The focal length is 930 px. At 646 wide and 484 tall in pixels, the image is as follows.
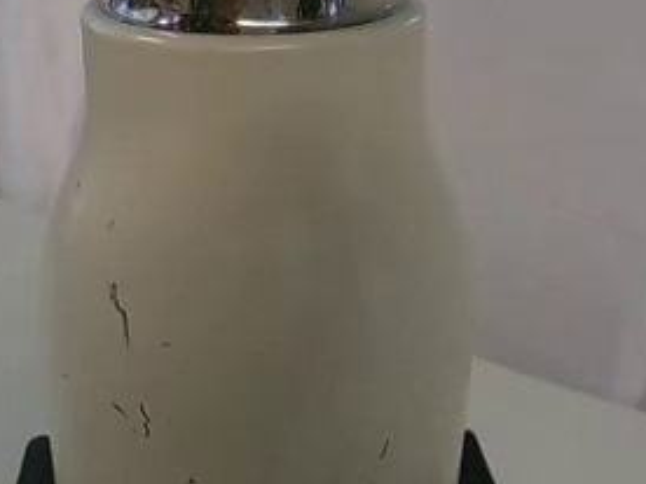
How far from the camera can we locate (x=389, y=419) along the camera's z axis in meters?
0.136

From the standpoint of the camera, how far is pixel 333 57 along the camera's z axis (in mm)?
114

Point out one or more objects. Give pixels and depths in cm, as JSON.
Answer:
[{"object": "speckled bottle", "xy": [256, 337], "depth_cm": 12.3}]

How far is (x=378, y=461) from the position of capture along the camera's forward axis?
0.453ft

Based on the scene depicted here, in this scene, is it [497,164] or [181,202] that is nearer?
[181,202]

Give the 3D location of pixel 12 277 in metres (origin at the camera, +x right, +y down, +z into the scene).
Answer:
(-0.195, 0.022, 0.566)

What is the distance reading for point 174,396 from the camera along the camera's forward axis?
0.128 meters

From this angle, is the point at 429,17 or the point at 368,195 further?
the point at 429,17

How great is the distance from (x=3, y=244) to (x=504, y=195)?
32.5cm

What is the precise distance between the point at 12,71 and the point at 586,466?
49.9 cm

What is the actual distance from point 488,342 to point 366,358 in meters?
0.456

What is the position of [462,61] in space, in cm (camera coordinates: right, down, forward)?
(7.7, -10.1, 51.9)

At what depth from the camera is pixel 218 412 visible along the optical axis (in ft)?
0.419

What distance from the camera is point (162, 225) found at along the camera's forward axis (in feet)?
0.390

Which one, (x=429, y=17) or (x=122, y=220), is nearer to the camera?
(x=122, y=220)

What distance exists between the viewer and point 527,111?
511mm

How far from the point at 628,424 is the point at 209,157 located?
409 mm

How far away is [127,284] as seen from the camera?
123 millimetres
